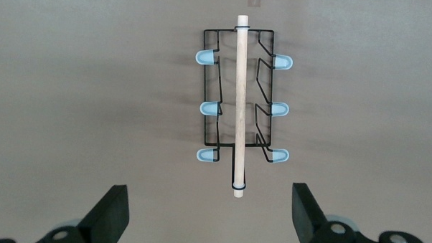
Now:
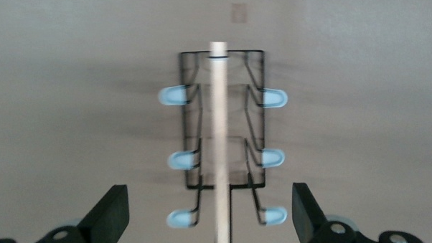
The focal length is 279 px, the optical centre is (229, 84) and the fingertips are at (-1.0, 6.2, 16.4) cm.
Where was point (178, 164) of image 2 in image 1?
[206, 111]
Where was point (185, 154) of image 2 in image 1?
[212, 103]
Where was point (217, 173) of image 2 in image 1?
[236, 126]
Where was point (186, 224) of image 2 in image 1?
[211, 158]
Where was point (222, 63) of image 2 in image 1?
[245, 31]
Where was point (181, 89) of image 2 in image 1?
[212, 52]
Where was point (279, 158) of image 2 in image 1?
[285, 109]
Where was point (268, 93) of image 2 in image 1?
[278, 58]
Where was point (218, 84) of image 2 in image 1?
[241, 47]
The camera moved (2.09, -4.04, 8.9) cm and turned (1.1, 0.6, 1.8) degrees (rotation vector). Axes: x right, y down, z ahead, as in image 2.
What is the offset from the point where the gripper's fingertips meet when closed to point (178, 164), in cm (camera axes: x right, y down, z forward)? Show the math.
Same point in image 1: (206, 111)
Lens distortion: small
Without the rotation = (206, 111) rotated by (-1.1, -0.6, -1.8) degrees = (204, 117)
Parallax in y = 117 - 164 = -47 px
Pixels from centre = 117 - 84 = 33 px
Depth = (focal length * move down - pixels from centre * move ahead) / parallax = (279 * (-4.04) - 33 * 8.9) / (-47) = (-1127.16 - 293.7) / (-47) = -1420.86 / (-47) = 30.2 cm
Right of the camera = (x - centre x) * depth / focal length = (178 - 229) * 30.2 / 279 = -5.5 cm
Down from the camera = (y - centre y) * depth / focal length = (164 - 84) * 30.2 / 279 = 8.7 cm
Offset = (right, down, depth) - fingertips = (-5.5, 8.7, 30.2) - (-1.0, 6.2, 16.4) = (-4.5, 2.5, 13.8) cm
If I closed now, would that point be between the fingertips? no
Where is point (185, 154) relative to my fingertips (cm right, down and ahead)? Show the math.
Same point in image 1: (212, 103)
Lens distortion: small
Without the rotation = (212, 103) rotated by (-1.1, -0.6, -1.8) degrees = (210, 109)
Parallax in y = 109 - 154 = -45 px
Pixels from centre = 109 - 84 = 25 px
Depth = (focal length * move down - pixels from centre * move ahead) / parallax = (279 * (-4.04) - 25 * 8.9) / (-45) = (-1127.16 - 222.5) / (-45) = -1349.66 / (-45) = 30.0 cm
Right of the camera = (x - centre x) * depth / focal length = (185 - 229) * 30.0 / 279 = -4.7 cm
Down from the camera = (y - centre y) * depth / focal length = (154 - 84) * 30.0 / 279 = 7.5 cm
Offset = (right, down, depth) - fingertips = (-4.7, 7.5, 30.0) - (-1.0, 6.2, 16.4) = (-3.7, 1.3, 13.6) cm
If I closed now, would that point be between the fingertips? no
